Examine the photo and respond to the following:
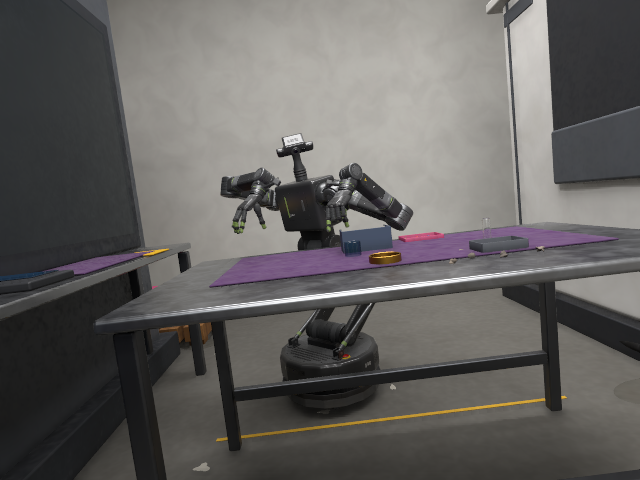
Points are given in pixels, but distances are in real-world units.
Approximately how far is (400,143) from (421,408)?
11.871 feet

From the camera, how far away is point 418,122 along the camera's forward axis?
4.82m

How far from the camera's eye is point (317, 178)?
74.57 inches

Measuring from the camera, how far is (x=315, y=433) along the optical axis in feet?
5.72

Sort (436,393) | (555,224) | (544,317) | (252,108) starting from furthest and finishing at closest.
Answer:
1. (252,108)
2. (436,393)
3. (544,317)
4. (555,224)

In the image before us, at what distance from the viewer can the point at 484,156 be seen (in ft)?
16.00

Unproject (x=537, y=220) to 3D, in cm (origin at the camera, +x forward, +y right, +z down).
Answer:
(290.8, 160.9, -14.4)

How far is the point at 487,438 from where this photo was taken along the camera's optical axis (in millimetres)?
1576

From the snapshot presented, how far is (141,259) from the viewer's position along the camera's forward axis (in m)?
1.79

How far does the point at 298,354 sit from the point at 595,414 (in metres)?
1.33

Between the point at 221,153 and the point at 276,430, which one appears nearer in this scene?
the point at 276,430

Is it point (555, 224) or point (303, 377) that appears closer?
point (555, 224)

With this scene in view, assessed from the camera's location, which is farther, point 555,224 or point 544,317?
point 544,317

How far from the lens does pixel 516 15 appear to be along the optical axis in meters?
2.86

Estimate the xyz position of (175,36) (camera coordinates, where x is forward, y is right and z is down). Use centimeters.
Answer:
(464.2, -170.6, -240.3)

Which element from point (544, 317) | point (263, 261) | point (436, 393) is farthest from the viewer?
point (436, 393)

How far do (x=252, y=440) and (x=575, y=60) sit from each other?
2.69 m

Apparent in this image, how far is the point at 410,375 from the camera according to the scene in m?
1.66

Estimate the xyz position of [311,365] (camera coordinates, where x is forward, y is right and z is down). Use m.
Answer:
(1.878, -0.041, 0.599)

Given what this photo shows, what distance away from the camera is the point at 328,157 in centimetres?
482.5

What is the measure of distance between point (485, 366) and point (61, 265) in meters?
1.89

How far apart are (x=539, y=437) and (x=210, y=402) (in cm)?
158.0

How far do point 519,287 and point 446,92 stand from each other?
2.71m
